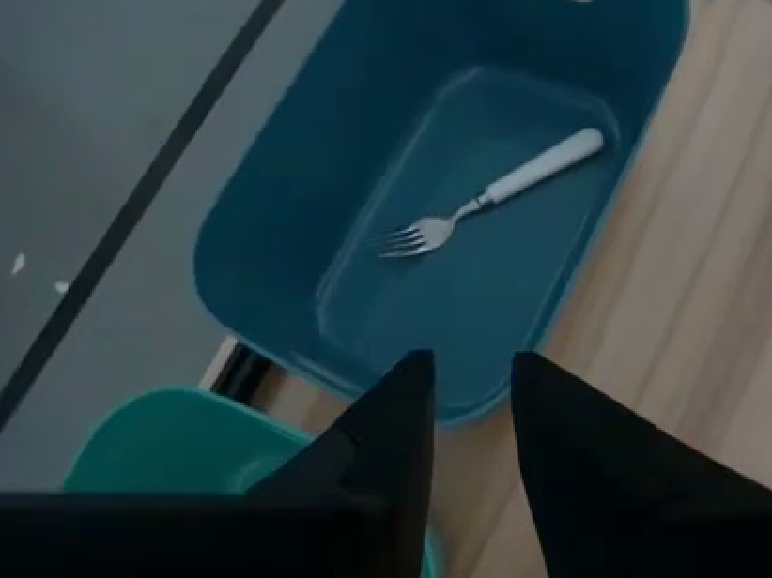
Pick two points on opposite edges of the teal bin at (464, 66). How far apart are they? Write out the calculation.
Actual span ~ 20.4 cm
Edge pixels: (296, 76), (597, 226)
Span in pixels = sqrt((597 - 296)**2 + (226 - 76)**2) = 336 px
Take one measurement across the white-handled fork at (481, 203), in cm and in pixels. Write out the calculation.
Actual span ~ 16.7 cm
Edge pixels: (384, 256), (604, 138)
Span in pixels = sqrt((604 - 384)**2 + (256 - 138)**2) = 250 px
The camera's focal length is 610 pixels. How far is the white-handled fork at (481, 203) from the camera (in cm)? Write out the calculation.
Distance from the camera = focal length * actual span / span in pixels = 610 * 16.7 / 250 = 40.7 cm
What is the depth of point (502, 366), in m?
0.374
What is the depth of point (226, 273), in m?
0.327
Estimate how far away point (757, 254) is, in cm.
36.7
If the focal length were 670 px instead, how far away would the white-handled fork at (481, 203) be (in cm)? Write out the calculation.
Distance from the camera = focal length * actual span / span in pixels = 670 * 16.7 / 250 = 44.8 cm
